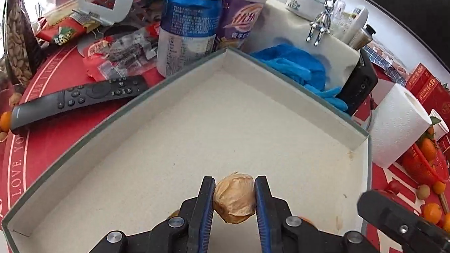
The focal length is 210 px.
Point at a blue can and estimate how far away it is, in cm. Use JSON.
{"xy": [189, 27], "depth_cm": 17.6}
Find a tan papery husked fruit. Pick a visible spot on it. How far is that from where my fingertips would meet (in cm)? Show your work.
Where the fingertips would meet: pixel (233, 184), depth ≈ 13.1 cm
Tan papery husked fruit: pixel (236, 199), depth ≈ 10.0 cm
Ahead = object depth − fingertip depth = 10.0 − 13.1 = -3.1 cm
Right of the fingertips ≈ 0.1 cm
Down from the fingertips ≈ 0.0 cm
Straight-line distance = √(ahead² + right² + down²) = √((-3.1)² + 0.1² + 0.0²) = 3.1 cm
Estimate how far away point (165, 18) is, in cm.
17.3
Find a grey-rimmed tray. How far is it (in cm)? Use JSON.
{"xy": [175, 80], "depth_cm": 17.9}
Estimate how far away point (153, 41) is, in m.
0.239
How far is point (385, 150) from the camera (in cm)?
22.0
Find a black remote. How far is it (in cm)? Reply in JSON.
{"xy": [79, 100], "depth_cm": 14.9}
